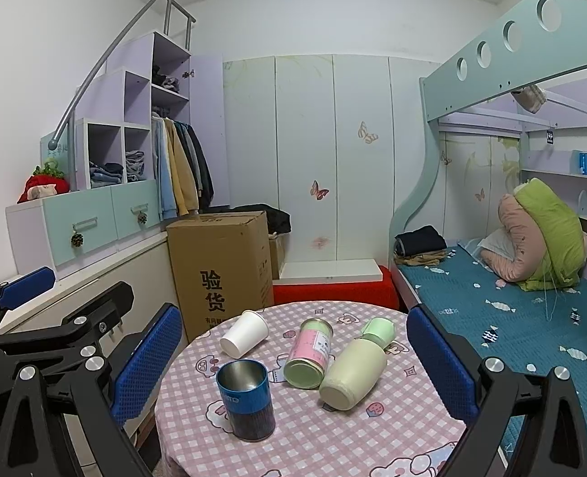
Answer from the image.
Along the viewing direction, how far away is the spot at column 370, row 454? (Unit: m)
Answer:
0.275 m
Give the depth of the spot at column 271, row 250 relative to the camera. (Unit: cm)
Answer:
162.7 cm
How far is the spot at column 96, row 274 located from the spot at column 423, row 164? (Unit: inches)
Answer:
76.9 in
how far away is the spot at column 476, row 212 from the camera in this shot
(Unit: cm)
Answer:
174.7 cm
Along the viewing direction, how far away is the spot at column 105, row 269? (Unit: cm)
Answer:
85.5 cm
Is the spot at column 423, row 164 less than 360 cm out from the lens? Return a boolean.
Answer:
true
